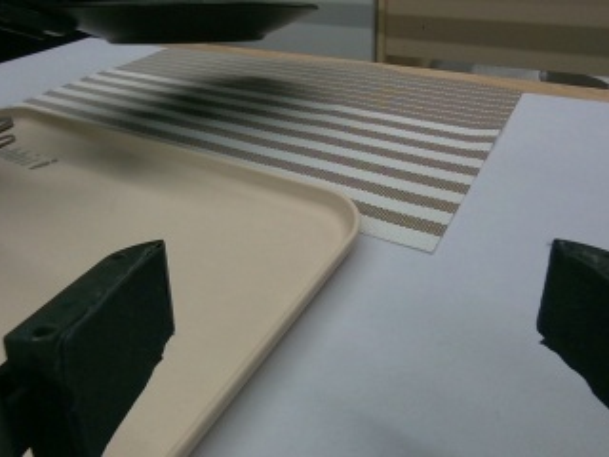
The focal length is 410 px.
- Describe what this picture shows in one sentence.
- A close view from a gripper shows a beige tray and a striped mat on a white table, with a dark object hanging above them at the upper left.
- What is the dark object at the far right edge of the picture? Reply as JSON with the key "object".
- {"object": "gripper finger"}
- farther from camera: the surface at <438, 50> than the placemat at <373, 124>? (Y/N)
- Y
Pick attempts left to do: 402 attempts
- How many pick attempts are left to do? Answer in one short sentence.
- There are 402 attempts left to do.
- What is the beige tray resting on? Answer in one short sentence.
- The beige tray is resting on a white tabletop.
